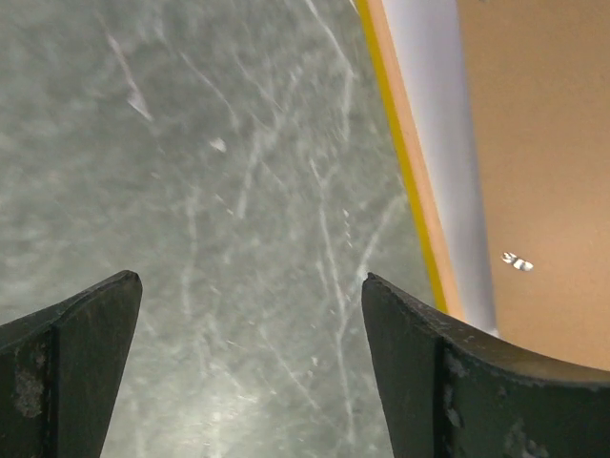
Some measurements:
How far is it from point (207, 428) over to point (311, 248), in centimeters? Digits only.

19.3

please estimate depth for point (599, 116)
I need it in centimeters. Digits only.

30.1

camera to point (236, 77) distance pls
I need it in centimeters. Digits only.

37.8

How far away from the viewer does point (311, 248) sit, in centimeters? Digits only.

39.5

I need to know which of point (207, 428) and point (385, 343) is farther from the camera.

point (207, 428)

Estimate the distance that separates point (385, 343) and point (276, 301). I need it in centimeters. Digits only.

27.1

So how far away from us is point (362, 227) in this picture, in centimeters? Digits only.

40.8

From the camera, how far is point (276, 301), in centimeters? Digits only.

38.7

